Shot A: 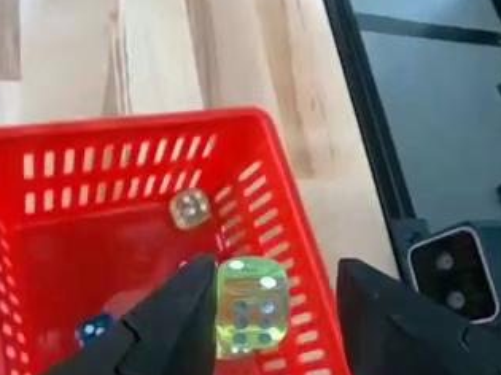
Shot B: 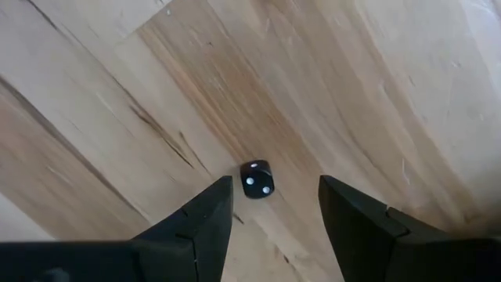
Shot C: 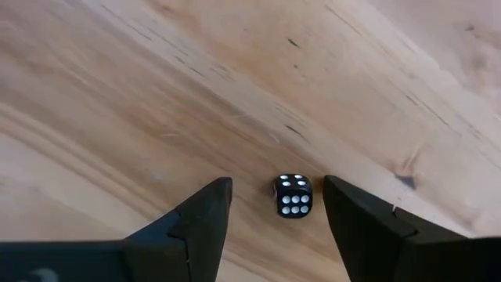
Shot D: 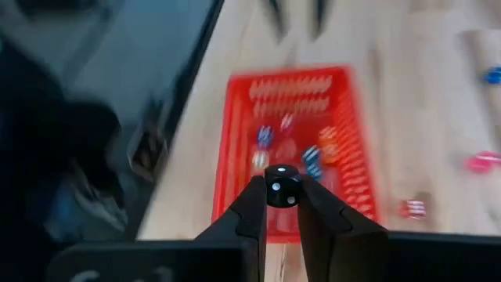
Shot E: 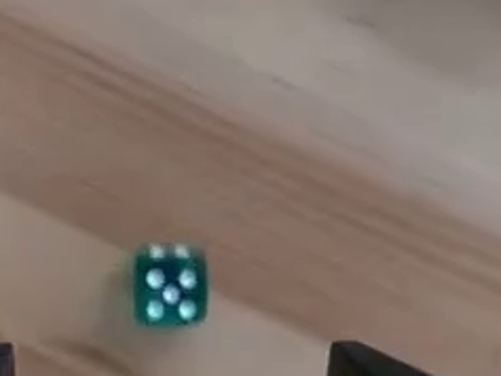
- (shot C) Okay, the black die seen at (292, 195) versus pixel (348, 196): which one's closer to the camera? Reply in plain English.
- Pretty sure it's pixel (348, 196).
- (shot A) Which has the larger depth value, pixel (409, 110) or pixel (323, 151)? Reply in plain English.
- I'd go with pixel (409, 110).
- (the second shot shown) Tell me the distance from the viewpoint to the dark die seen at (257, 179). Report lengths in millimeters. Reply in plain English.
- 116 mm from the camera.
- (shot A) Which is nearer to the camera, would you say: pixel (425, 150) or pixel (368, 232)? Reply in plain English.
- Pixel (368, 232), by the look of it.
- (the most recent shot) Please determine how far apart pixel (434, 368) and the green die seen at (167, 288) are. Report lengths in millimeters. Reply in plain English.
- roughly 61 mm
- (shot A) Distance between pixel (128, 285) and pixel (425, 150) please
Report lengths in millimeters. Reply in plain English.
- Looks like 1493 mm.
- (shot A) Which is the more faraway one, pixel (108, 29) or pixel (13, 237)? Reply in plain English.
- pixel (108, 29)
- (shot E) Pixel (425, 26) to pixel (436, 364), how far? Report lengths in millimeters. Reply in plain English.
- The distance is about 71 mm.
